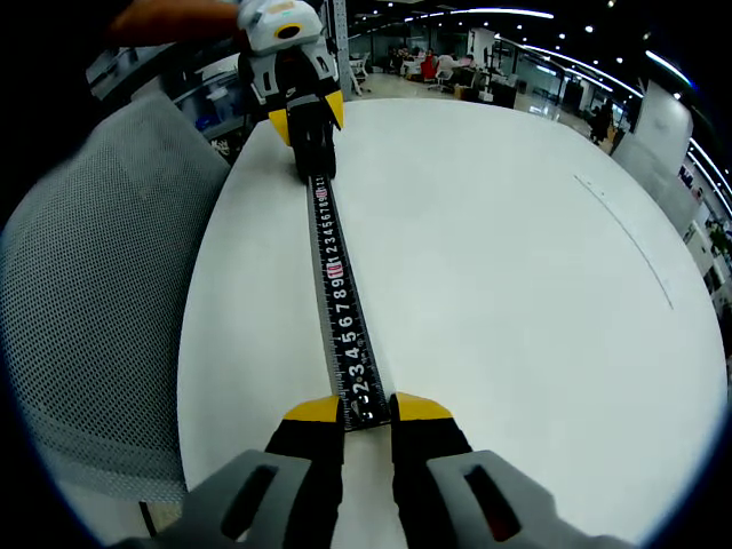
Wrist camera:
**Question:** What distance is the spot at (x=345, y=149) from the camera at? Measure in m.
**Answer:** 0.307

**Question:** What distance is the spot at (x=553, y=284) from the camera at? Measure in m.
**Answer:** 0.166

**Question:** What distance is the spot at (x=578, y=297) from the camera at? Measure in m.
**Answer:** 0.157

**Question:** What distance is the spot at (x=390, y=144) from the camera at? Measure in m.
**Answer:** 0.312

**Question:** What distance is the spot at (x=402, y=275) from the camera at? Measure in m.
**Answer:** 0.177

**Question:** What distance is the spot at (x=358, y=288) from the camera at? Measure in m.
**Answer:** 0.171

